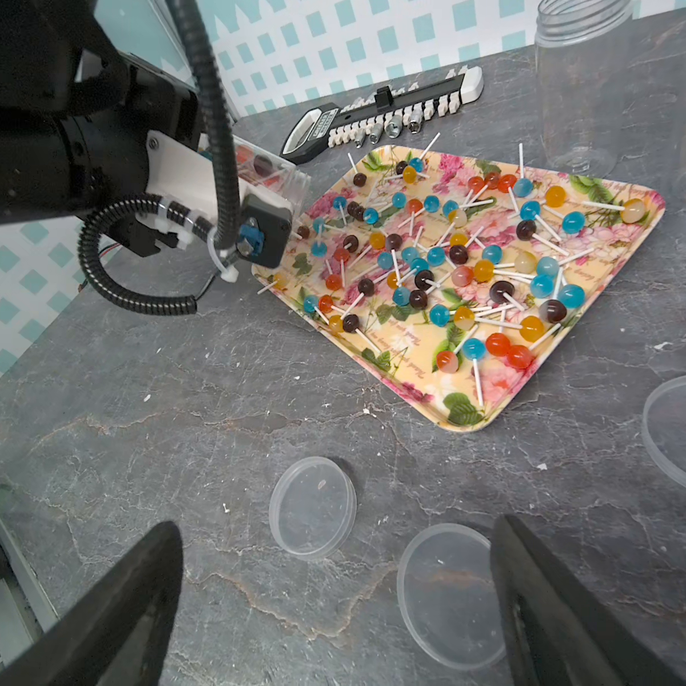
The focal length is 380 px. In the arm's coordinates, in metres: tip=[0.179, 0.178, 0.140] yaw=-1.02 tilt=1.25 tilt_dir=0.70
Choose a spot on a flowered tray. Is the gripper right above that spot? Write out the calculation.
Flowered tray: at (466, 415)
Where the gripper would land: (448, 633)
Offset right in the image ~ 0.032 m
Offset up in the image ~ 0.100 m
Image right, in the arm's axes = (cos(yaw), sin(yaw)) = (cos(-1.02), sin(-1.02)) = (0.523, -0.852)
Image up, in the arm's axes = (-sin(yaw), cos(yaw)) = (0.852, 0.523)
Move = offset right * image right + offset up * image up = 0.032 * (0.523, -0.852) + 0.100 * (0.852, 0.523) = (0.102, 0.025) m
Target = tip + move = (0.179, 0.178) + (0.102, 0.025) = (0.281, 0.203) m
Length of the move = sqrt(0.102**2 + 0.025**2) = 0.105 m
Lined up (within 0.02 m)? 0.105 >= 0.02, so no
